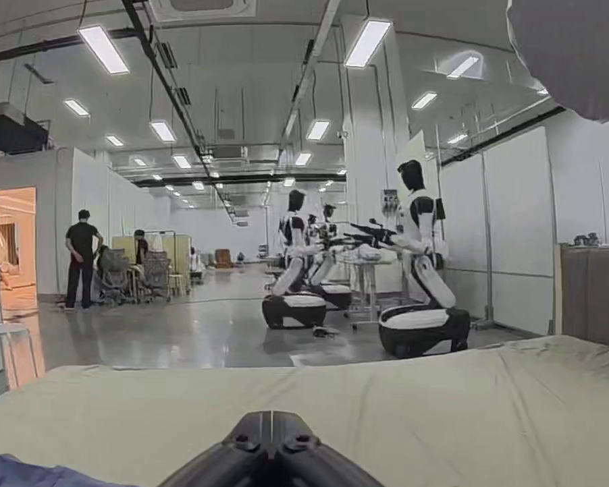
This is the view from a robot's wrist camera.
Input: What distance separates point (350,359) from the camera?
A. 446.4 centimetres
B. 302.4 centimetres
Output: B
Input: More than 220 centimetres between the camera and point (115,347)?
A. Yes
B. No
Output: A
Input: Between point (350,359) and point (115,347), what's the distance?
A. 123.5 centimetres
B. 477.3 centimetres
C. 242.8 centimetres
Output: C
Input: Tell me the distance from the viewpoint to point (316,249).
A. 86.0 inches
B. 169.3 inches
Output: B
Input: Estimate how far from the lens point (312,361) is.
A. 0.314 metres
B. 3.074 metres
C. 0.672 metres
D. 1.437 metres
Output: B
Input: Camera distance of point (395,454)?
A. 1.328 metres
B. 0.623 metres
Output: B
